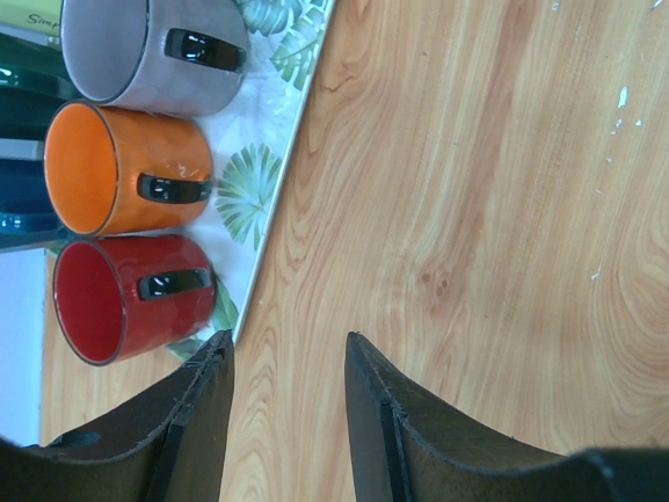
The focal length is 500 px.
Is the orange mug neither right of the centre nor in the exact middle of the photo? -> yes
Looking from the bottom of the picture upward, is the handle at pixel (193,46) seen earlier than the orange mug? -> no
Going from the bottom of the image toward the top, which do you get to later: the handle or the orange mug? -> the handle
